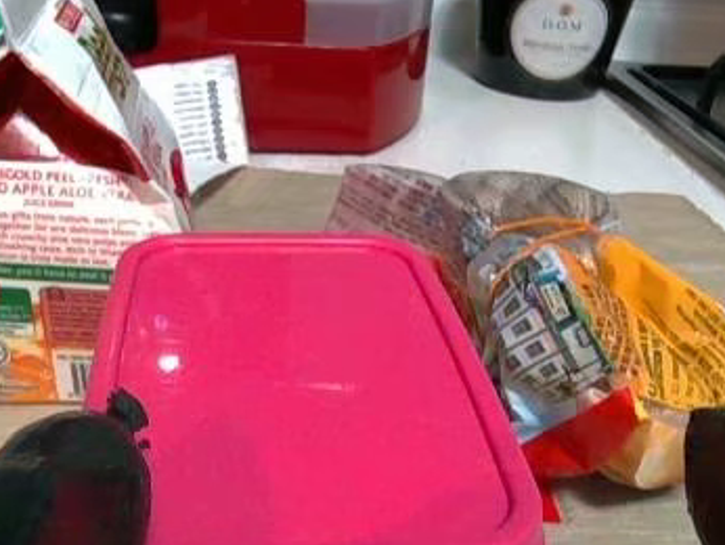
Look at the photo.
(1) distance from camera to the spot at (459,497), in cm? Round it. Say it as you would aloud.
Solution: twelve centimetres
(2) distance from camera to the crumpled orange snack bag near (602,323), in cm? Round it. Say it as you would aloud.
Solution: nineteen centimetres
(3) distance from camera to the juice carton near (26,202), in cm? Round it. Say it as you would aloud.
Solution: twenty centimetres
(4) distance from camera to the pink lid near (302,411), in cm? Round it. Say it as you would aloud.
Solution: thirteen centimetres
